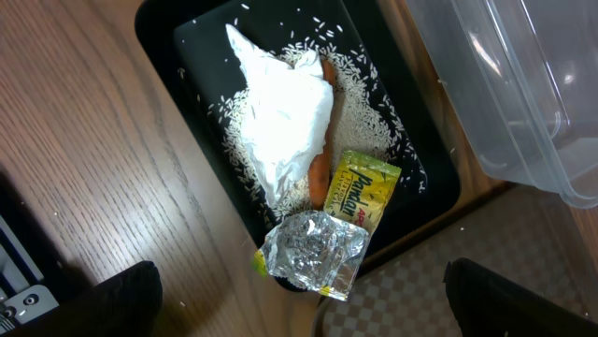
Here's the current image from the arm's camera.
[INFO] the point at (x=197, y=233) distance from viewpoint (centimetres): 28.8
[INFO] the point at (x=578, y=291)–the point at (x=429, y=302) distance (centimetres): 17.7
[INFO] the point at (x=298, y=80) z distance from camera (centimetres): 24.2
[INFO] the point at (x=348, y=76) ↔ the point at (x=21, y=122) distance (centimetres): 29.6
